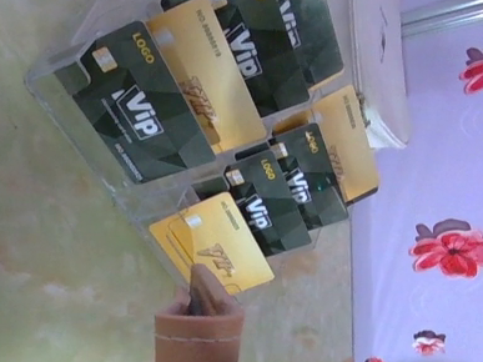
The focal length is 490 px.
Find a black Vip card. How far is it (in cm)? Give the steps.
Pixel: (129, 96)
Edges: (96, 41), (168, 174)
Size in the image = √((168 - 96)² + (174 - 41)²) = 151 px
Actual size ≈ 8.2 cm
Depth = focal length · actual size / size in the image = 490 · 8.2 / 151 = 26.6 cm
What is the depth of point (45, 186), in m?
0.240
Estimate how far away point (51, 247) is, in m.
0.240
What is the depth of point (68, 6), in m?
0.259
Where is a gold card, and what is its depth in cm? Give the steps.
Pixel: (209, 234)
Edges: (178, 270), (249, 232)
Size in the image = √((249 - 178)² + (270 - 232)²) = 81 px
Actual size ≈ 5.4 cm
Depth = focal length · actual size / size in the image = 490 · 5.4 / 81 = 32.7 cm
